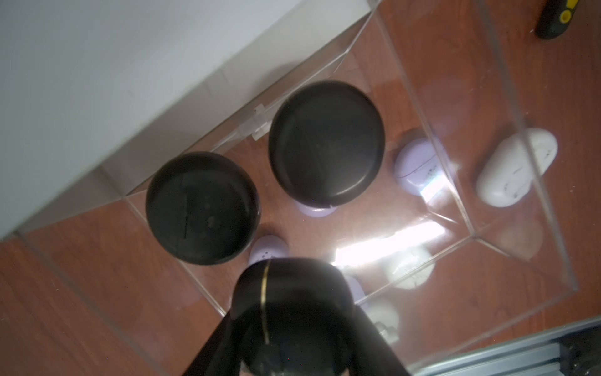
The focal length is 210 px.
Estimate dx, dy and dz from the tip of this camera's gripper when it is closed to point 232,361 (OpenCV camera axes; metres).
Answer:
(-0.019, -0.003, -0.033)

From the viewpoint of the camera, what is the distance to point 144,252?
0.738ft

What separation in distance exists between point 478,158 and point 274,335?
243mm

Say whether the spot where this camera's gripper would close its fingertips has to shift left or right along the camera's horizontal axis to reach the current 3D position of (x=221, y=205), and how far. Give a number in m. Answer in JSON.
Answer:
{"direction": "left", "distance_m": 0.033}

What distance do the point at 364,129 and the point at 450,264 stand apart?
0.753 ft

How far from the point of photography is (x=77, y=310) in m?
0.24

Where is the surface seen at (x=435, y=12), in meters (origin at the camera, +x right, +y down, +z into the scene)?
(0.118, -0.141, 0.178)

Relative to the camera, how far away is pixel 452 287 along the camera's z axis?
0.24 m

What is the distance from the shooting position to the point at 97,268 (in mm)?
229

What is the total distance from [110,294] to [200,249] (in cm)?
23.9

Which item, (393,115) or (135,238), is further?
(135,238)

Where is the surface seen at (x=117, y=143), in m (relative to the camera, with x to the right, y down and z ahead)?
(-0.050, -0.012, 0.058)

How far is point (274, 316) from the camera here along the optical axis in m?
0.07

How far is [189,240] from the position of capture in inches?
3.53

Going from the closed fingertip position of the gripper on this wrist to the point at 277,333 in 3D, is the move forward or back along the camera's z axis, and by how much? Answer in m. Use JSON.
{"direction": "back", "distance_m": 0.029}

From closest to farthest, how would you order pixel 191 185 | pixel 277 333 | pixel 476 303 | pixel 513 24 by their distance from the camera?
pixel 277 333 → pixel 191 185 → pixel 513 24 → pixel 476 303

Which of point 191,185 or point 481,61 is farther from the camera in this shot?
point 481,61

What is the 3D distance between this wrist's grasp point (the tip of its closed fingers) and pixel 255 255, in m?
0.11

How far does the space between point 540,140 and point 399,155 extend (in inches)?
4.59

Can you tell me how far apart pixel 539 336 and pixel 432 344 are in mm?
131

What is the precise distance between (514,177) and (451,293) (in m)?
0.14

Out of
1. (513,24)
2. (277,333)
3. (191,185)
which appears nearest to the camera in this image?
(277,333)

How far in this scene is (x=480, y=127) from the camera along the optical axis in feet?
0.65

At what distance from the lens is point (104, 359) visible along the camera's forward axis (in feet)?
0.85

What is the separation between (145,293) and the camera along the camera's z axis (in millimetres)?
237

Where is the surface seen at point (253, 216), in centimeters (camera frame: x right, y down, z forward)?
(-2.0, 1.1, 9.8)

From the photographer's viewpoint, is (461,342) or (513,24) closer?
(513,24)
